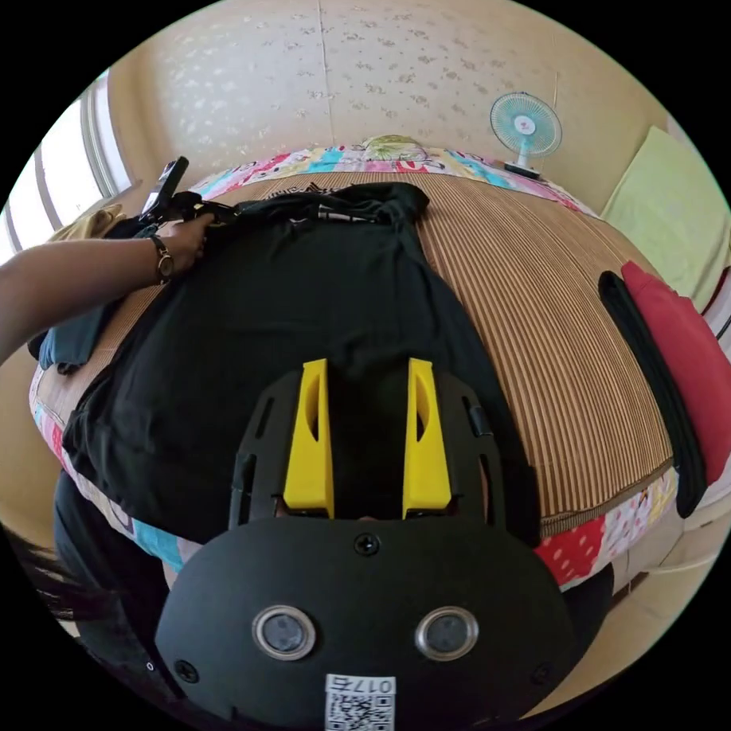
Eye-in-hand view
At what distance from the camera does point <535, 352> appear?
=> It's 0.19 meters away.
Measure how far point <535, 352> and point <334, 236> are from each other.
=> Roughly 0.30 meters.
between point <554, 342> and point <342, 181> which is further from camera
=> My answer is point <342, 181>.
How much farther from the viewer is point <471, 200> than point <334, 236>?
=> The gap is 0.12 meters.
Check whether the distance from the camera to point <522, 360> is below 0.12 meters.
=> No.
how far away is point <549, 322> from the camera in this shot
=> Its depth is about 0.21 meters.
In three-dimensional space, how far apart are point <554, 342> and point <522, 360>?
=> Roughly 0.06 meters in a straight line.
